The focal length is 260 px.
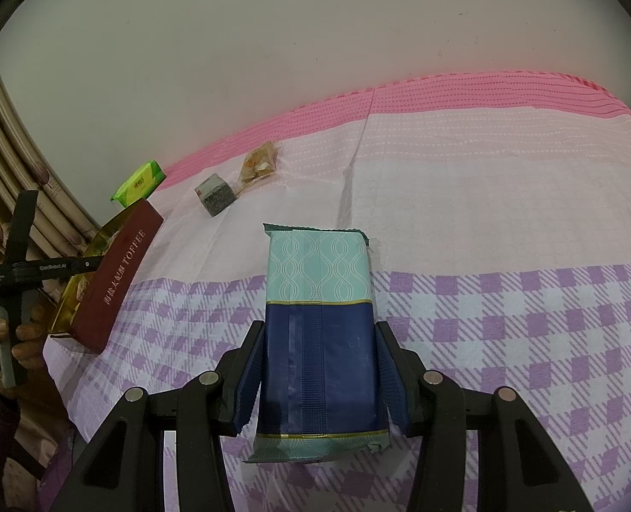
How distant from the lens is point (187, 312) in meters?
0.195

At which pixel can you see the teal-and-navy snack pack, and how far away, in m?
(319,338), 0.107 m

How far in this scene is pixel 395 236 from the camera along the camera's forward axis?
0.536ft

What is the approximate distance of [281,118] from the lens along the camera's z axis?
43.9 cm

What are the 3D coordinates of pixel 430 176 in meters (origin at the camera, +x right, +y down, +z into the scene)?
(0.091, -0.064, 0.188)

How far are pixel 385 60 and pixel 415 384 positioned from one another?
0.471 metres

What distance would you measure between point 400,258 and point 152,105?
0.656m

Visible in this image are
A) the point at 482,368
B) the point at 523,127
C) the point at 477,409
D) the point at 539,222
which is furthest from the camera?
the point at 523,127

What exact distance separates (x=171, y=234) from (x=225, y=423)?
0.306m

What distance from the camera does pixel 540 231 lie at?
11.9 centimetres

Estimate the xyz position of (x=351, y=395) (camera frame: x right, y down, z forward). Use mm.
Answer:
(14, 56, 94)

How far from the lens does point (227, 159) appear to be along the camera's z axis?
409 mm

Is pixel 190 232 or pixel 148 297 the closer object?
pixel 148 297

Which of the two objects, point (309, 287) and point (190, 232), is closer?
point (309, 287)

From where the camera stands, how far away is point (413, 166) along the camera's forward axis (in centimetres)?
20.5

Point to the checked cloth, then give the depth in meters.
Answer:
(513, 312), 0.101 meters

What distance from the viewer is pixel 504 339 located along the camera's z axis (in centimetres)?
9.6

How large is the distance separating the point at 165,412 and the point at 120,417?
0.016m

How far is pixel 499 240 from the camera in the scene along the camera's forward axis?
129 millimetres
